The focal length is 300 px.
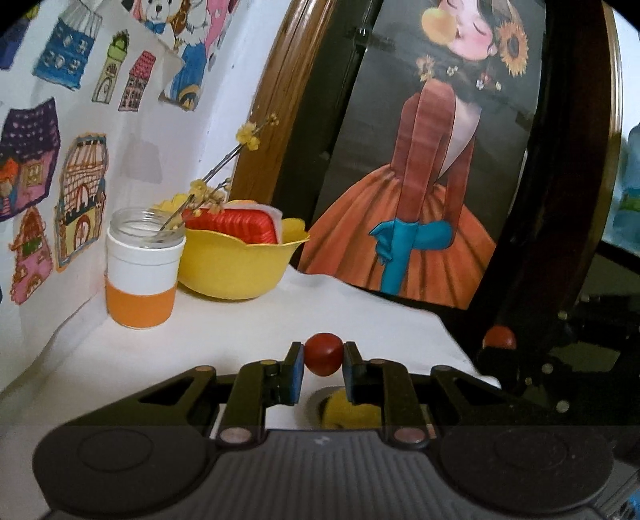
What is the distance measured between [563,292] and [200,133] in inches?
38.59

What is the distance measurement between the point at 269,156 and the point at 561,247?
860 millimetres

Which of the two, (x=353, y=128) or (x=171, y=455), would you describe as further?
(x=353, y=128)

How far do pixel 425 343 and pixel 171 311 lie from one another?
356 millimetres

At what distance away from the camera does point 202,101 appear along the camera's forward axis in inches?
14.35

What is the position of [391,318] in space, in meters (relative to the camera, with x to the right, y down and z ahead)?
(0.115, 0.067, 0.482)

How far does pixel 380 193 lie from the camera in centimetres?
74.2

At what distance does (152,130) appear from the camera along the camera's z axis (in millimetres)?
263

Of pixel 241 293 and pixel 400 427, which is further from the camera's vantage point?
pixel 241 293

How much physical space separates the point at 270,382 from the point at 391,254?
74.5 centimetres

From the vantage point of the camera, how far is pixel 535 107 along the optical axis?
2.242ft

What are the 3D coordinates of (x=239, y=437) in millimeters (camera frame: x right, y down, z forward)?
(-18, 36, 58)

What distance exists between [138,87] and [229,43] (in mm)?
259

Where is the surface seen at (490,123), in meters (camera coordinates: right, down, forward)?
(0.502, -0.463, 0.694)

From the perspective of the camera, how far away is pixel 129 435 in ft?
0.162

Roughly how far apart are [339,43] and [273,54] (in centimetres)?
29.4

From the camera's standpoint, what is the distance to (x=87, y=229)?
0.193 m

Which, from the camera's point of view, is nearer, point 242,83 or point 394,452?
point 394,452

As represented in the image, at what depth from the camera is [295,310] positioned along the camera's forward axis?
1.349ft

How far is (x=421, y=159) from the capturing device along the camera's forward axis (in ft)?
2.356

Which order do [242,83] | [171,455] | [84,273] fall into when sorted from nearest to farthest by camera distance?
[171,455] → [84,273] → [242,83]

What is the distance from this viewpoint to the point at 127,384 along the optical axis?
0.191 m

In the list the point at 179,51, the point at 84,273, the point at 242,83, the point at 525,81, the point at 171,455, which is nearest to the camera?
the point at 171,455
